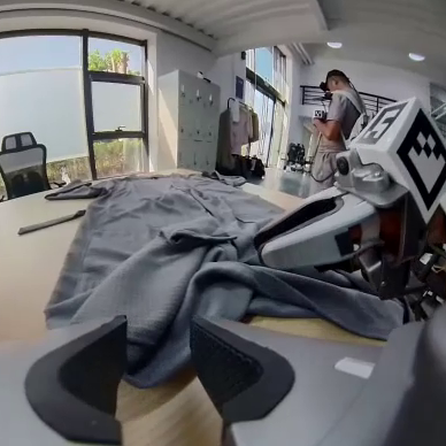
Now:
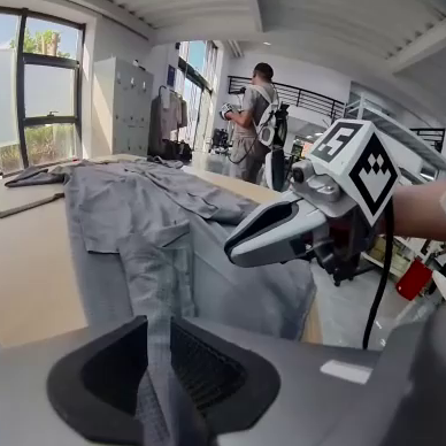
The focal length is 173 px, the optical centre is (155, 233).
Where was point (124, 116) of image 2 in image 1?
[190, 130]
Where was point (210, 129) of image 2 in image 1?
[285, 143]
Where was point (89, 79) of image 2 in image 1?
[154, 94]
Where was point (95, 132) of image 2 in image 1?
[162, 147]
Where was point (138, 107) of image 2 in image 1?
[205, 120]
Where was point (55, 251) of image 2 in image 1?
[31, 285]
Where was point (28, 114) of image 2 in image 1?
[97, 128]
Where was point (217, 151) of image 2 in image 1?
[293, 168]
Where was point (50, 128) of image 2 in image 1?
[121, 142]
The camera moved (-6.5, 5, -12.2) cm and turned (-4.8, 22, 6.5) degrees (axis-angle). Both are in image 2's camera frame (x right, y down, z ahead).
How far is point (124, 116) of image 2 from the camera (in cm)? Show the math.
Match in image 1: (190, 130)
Lens distortion: too large to triangulate
Depth ≈ 210.9 cm
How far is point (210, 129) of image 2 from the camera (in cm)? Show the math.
Match in image 1: (285, 143)
Lens distortion: too large to triangulate
Depth ≈ 562.6 cm
